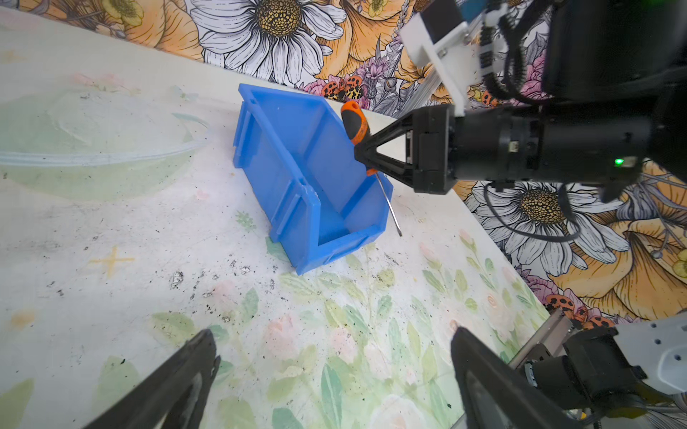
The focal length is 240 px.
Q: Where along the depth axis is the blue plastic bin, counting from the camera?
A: The blue plastic bin sits about 472 mm away.
